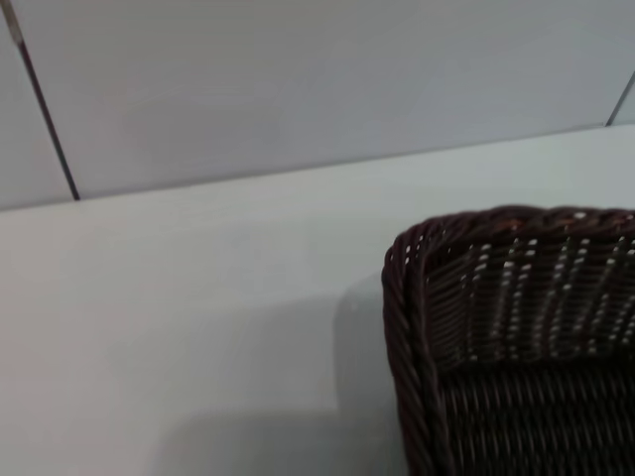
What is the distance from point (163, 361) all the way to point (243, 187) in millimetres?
148

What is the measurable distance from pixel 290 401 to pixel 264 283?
0.273 feet

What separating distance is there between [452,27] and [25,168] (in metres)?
0.302

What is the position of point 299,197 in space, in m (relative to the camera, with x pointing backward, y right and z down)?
(-0.440, -0.009, -0.031)

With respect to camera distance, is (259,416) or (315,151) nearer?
(259,416)

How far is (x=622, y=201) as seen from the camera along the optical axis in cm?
43.6

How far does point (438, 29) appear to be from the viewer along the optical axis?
39.3 centimetres

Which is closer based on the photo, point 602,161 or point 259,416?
point 259,416

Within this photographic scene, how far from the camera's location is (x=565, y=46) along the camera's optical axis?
1.393 feet

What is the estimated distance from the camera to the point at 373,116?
445 millimetres

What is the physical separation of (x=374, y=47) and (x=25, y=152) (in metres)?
0.242

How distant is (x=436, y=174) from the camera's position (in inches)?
17.95

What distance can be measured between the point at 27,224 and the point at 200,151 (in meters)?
0.130

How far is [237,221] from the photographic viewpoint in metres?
0.426

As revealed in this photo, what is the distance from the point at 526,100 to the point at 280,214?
20.6 cm

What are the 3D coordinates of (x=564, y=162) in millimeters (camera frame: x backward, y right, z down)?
(-464, 193, -60)

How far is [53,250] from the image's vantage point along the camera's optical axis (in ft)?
1.343

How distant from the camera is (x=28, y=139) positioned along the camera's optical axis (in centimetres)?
40.1

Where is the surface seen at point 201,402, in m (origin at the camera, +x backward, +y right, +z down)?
(-0.340, -0.061, 0.091)

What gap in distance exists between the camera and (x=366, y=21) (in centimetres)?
37.8
